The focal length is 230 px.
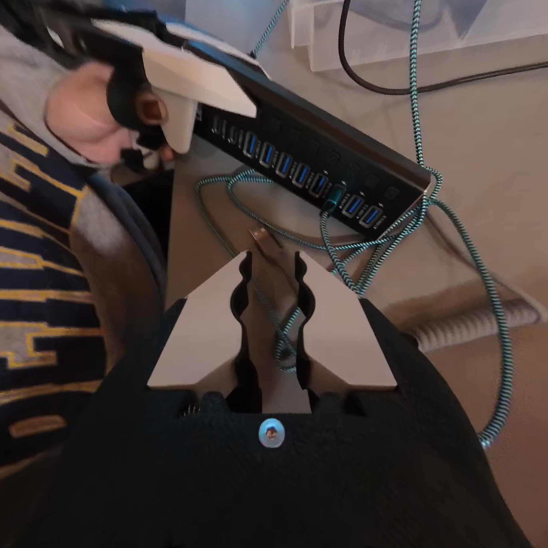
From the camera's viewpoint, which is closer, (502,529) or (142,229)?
(502,529)

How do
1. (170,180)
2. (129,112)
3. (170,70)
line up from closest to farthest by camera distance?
(170,70) → (129,112) → (170,180)

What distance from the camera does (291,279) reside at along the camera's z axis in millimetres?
175

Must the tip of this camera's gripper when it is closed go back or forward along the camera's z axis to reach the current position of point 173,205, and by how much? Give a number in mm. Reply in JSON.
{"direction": "forward", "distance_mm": 46}

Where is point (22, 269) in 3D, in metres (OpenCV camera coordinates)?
(-0.161, -0.003, 0.148)

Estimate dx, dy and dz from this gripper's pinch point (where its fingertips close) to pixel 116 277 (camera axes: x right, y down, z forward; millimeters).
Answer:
(-156, 17, 74)

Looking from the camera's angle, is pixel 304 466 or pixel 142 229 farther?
pixel 142 229

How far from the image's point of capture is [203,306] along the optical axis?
9.1cm

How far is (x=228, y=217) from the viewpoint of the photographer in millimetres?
192

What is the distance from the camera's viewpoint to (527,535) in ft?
0.425

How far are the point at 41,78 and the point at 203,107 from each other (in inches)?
5.56

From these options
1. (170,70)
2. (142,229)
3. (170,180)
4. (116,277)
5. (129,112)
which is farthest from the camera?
(170,180)

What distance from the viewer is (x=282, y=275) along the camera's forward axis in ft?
0.579

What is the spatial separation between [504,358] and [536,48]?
27.0cm

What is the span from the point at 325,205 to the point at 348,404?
0.118m

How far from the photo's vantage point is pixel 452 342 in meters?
0.143

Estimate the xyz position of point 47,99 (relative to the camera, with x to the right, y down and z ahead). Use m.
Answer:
(-0.173, -0.133, 0.176)

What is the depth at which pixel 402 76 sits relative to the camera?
0.683 ft

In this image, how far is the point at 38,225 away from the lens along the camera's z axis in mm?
164

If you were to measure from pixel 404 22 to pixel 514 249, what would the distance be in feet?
0.645

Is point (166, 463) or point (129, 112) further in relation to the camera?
point (129, 112)

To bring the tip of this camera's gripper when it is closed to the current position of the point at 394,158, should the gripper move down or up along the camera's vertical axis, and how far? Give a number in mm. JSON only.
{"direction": "up", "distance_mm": 52}

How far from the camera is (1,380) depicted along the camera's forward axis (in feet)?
0.438

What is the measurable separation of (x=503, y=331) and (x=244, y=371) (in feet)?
0.543

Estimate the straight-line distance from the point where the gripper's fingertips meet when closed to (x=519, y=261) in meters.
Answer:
0.174

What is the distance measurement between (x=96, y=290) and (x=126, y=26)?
7.34 inches

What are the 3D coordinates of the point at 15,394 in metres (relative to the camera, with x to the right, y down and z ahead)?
(-0.157, 0.073, 0.139)
